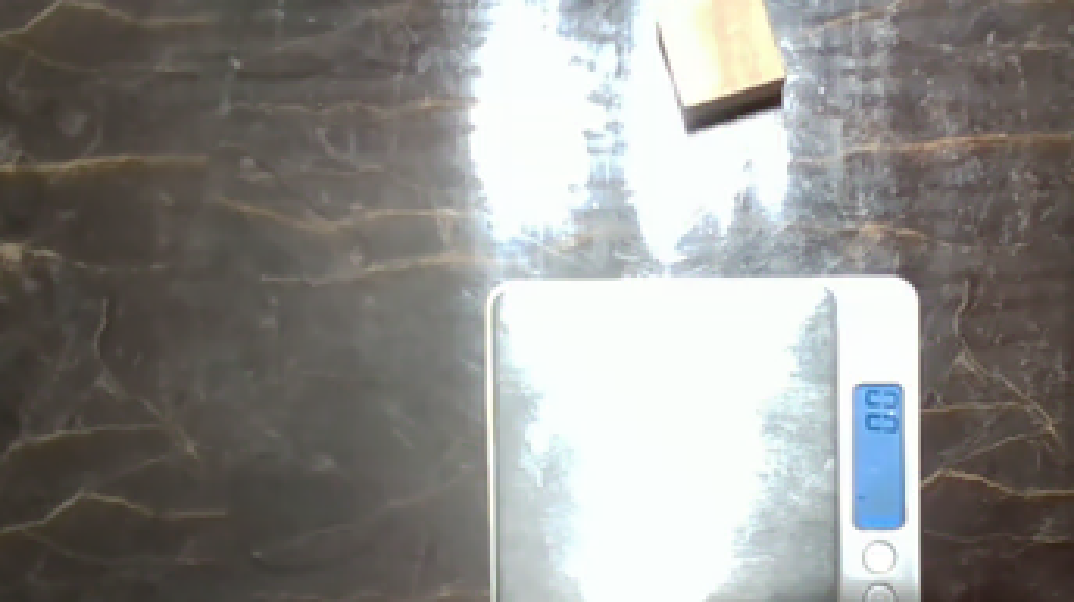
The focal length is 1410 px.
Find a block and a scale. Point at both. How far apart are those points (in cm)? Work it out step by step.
Block: at (713, 26), depth ≈ 39.4 cm
Scale: at (700, 400), depth ≈ 41.8 cm
Offset in the image plane ≈ 10.5 cm
Depth offset = 41.8 − 39.4 = 2.4 cm
Straight-line distance = √(offset in the image plane² + depth offset²) = √(10.5² + 2.4²) = 10.8 cm
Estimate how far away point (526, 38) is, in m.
0.42
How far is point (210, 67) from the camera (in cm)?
42.2
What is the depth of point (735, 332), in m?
0.42
